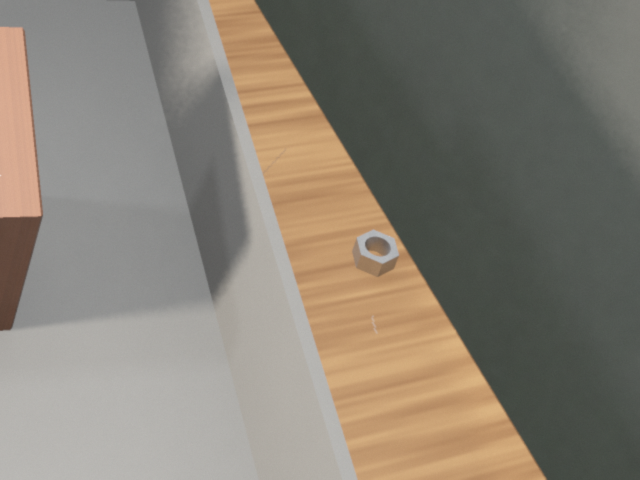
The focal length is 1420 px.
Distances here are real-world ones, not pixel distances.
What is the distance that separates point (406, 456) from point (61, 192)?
0.562 ft

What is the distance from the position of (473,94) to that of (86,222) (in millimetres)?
350

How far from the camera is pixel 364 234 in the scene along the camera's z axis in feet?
1.88

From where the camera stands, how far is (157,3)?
0.61 m

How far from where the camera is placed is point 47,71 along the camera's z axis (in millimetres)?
606

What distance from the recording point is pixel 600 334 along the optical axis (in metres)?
0.77

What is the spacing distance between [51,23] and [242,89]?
8.9cm

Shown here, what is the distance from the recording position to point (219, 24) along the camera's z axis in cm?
65.9

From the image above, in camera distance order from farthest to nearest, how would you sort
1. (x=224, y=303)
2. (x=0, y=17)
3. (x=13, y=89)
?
(x=0, y=17) → (x=224, y=303) → (x=13, y=89)

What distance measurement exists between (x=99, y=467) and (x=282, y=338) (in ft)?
0.26

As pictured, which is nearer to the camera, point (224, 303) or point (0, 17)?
point (224, 303)

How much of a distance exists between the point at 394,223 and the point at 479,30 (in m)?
0.17

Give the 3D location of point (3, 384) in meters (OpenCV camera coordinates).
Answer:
(-0.109, 0.050, 0.491)

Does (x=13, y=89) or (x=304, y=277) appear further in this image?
(x=304, y=277)

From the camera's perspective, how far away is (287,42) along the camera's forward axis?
105.2 centimetres

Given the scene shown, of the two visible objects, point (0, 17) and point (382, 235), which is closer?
point (382, 235)

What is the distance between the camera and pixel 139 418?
49.4 centimetres

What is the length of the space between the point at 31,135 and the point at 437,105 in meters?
0.47

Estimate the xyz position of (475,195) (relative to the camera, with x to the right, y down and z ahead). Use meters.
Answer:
(0.094, -0.027, 0.856)

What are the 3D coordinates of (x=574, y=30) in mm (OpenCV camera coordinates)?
(133, -110, 743)

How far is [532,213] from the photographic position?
805mm

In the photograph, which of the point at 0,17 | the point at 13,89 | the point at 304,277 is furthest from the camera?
the point at 0,17

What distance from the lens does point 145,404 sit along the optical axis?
498 millimetres
